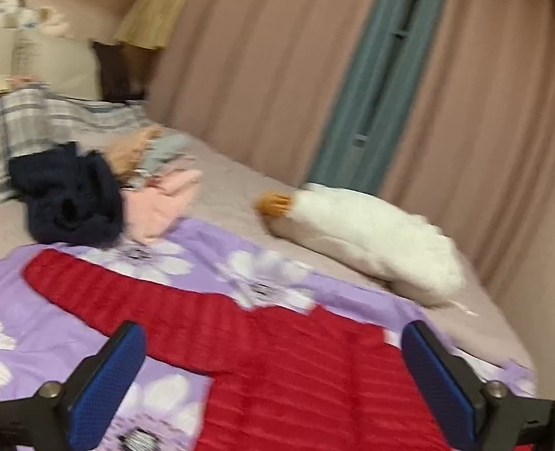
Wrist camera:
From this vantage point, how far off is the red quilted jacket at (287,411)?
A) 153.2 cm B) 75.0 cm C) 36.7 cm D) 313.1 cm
C
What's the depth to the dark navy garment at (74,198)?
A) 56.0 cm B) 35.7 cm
A
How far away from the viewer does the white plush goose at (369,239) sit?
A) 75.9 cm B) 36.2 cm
A
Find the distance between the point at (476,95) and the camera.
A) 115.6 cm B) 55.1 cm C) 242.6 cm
A
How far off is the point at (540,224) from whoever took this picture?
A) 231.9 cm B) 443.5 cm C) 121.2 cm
C
